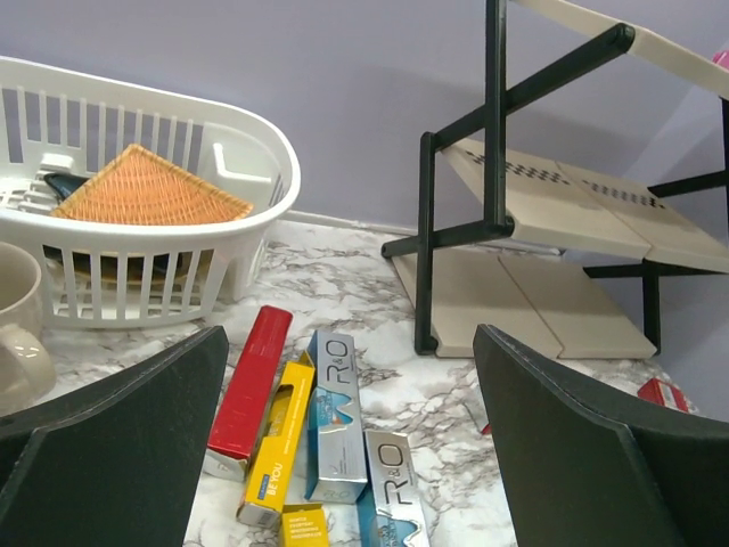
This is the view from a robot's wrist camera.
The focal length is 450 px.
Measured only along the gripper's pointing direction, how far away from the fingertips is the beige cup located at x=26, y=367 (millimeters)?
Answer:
Around 70 mm
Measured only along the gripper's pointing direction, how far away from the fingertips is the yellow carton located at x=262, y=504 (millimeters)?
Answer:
Around 11 mm
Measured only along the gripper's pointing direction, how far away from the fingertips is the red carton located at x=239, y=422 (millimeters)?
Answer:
Around 79 mm
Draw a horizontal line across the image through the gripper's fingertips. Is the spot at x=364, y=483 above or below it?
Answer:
Below
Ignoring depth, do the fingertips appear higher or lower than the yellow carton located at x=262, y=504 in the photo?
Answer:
Higher
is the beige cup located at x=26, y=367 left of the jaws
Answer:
Yes
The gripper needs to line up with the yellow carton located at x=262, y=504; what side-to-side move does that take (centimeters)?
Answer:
Left by 8.1 cm
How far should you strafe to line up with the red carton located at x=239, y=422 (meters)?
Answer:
Left by 0.111 m
